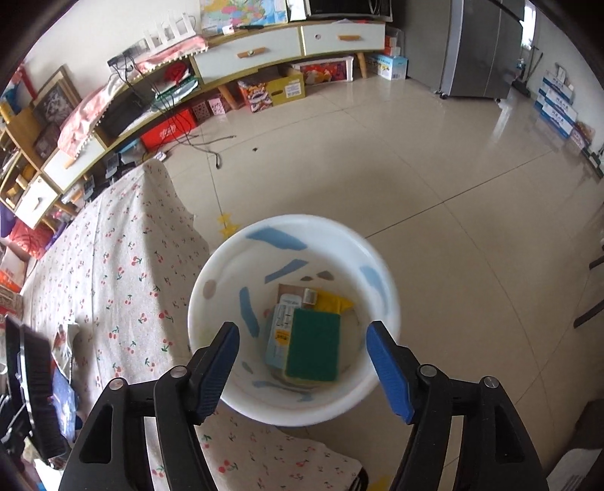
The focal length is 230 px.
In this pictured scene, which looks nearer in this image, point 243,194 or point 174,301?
point 174,301

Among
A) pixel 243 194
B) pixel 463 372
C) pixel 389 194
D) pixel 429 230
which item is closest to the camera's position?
pixel 463 372

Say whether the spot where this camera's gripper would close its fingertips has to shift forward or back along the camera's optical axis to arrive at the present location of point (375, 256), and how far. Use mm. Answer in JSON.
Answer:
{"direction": "forward", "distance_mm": 60}

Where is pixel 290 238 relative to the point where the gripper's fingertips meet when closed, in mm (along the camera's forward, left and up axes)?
(112, 15, 65)

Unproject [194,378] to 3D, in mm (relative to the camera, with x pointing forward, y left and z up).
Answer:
(69, 38, -40)

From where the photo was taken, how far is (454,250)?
506mm

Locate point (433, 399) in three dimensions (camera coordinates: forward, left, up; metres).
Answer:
(0.057, -0.041, -0.043)

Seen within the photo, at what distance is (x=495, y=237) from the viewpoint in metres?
0.504

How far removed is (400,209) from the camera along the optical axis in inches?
22.49

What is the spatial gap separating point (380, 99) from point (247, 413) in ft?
3.943

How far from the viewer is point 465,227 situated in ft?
1.734

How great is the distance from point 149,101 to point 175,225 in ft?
3.153

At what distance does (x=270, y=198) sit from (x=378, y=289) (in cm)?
51.1

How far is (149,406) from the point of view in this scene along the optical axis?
0.057 meters

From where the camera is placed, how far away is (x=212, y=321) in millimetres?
215

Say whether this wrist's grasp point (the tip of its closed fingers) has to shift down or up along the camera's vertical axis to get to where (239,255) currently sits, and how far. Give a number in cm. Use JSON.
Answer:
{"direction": "up", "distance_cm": 4.7}

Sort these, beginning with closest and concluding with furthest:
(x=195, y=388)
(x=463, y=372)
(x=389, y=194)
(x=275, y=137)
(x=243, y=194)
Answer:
1. (x=195, y=388)
2. (x=463, y=372)
3. (x=389, y=194)
4. (x=243, y=194)
5. (x=275, y=137)

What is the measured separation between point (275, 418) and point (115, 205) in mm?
363

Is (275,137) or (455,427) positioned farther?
(275,137)

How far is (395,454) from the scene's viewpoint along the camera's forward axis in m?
0.336

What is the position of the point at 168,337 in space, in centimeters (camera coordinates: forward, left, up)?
(18.0, 12.4, -6.6)

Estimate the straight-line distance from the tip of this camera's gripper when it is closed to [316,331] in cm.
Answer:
14.5

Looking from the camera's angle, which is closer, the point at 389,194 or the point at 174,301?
the point at 174,301

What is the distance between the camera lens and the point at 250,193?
2.138 ft

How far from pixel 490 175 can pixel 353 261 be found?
31.71 inches

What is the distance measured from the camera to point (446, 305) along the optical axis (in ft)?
1.493

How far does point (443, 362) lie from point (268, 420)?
0.426 meters
